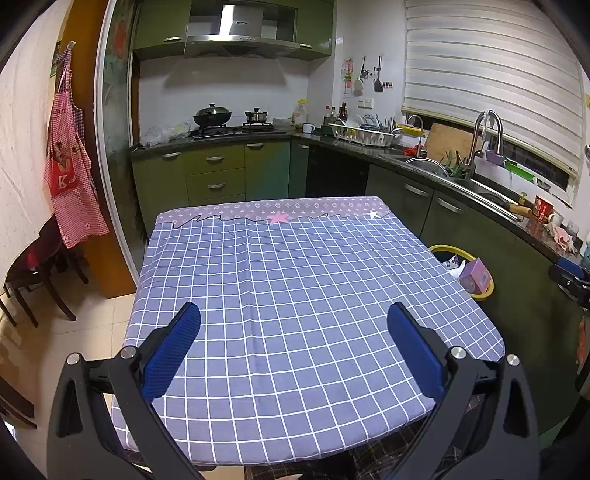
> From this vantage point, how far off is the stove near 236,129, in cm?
165.2
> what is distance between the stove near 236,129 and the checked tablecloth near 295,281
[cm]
169.8
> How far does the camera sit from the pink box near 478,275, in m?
0.403
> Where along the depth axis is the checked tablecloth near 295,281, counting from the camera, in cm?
34.6
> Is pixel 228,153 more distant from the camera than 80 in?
No
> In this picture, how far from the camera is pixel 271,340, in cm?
25.3
